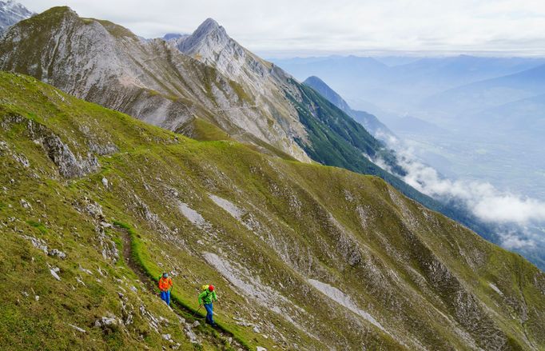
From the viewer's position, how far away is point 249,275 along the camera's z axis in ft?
157

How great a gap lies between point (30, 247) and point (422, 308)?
7844cm

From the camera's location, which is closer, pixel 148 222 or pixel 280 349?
pixel 280 349

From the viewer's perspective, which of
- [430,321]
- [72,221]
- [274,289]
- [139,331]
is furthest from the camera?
[430,321]

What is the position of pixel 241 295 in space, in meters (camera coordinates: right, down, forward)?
(-3.73, 14.52, 41.03)

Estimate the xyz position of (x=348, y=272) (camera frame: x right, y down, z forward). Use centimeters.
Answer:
(1633, 2090, 7325)

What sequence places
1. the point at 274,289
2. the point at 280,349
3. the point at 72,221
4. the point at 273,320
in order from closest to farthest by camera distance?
the point at 72,221 → the point at 280,349 → the point at 273,320 → the point at 274,289

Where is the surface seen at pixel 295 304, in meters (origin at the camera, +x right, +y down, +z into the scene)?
(3.35, 18.91, 49.81)

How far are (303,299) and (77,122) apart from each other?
4298 centimetres

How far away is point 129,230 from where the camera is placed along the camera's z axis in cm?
3366

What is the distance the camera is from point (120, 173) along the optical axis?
46531mm

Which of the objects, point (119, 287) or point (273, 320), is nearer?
point (119, 287)

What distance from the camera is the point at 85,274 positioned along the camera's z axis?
2053cm

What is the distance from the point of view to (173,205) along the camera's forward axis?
49875 mm

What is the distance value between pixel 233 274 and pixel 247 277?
91.3 inches

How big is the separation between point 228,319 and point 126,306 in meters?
12.2

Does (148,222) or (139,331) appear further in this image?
(148,222)

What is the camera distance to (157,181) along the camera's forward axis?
52406 millimetres

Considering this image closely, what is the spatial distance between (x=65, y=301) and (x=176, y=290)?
11730mm

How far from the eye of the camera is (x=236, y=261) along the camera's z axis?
48.5 m

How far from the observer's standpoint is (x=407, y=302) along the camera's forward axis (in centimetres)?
7375

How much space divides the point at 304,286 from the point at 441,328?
42.1 m

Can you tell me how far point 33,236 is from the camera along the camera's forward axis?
21.1 meters
